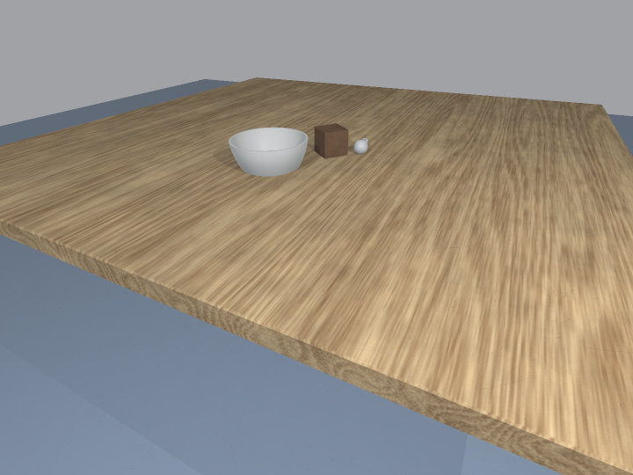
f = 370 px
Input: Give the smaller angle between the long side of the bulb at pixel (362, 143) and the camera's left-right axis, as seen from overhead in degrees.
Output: 71
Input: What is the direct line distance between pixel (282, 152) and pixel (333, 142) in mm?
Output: 115
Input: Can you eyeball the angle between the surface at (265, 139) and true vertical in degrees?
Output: 17
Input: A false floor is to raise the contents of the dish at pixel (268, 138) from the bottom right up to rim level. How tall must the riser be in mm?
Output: 36
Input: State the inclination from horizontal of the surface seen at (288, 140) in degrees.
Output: 73
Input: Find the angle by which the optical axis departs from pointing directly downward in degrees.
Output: 58
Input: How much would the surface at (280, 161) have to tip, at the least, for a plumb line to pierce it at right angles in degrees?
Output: 73
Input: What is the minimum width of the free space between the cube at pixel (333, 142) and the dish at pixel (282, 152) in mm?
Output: 29
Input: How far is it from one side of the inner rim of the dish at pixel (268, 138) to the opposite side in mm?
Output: 117
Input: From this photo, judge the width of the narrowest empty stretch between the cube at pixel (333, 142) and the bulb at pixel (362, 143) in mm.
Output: 11
